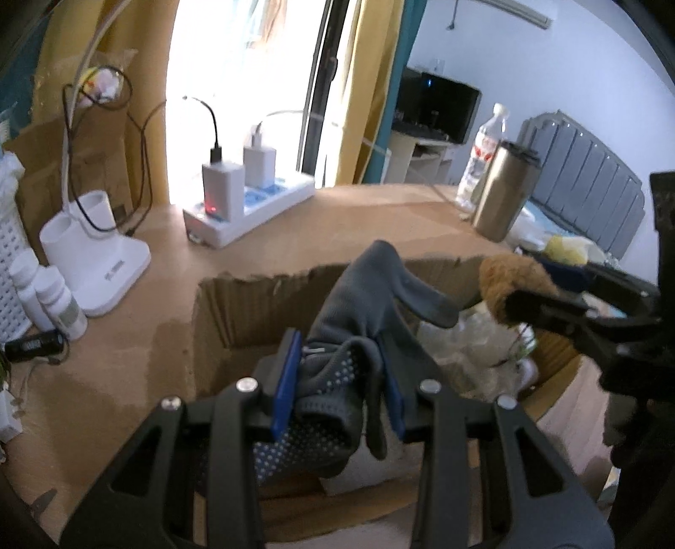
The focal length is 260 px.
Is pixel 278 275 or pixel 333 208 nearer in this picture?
pixel 278 275

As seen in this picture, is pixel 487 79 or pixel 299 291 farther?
pixel 487 79

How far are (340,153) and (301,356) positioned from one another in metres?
0.935

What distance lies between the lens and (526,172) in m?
0.290

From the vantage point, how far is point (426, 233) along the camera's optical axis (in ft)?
1.174

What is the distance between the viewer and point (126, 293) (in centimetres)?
18.4

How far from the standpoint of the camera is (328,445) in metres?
0.082

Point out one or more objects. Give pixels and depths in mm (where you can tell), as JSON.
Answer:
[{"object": "plush toy", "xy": [506, 279], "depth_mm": 122}, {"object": "open cardboard box", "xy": [220, 313], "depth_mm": 143}, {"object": "grey work glove", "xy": [371, 292], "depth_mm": 122}, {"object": "bed headboard", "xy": [591, 178]}]

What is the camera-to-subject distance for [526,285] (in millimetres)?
115

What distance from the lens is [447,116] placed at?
1.433m

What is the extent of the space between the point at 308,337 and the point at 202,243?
20.6 cm

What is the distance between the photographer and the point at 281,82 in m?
1.168

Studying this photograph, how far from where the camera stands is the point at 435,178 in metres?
1.577

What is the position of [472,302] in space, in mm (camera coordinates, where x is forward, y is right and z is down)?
(231, 137, 30)

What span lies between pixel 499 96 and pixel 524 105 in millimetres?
222

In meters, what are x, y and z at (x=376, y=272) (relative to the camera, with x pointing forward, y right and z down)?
(0.126, 0.020, 0.000)

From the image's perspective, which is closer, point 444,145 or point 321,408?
point 321,408

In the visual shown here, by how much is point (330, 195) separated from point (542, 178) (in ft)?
6.912
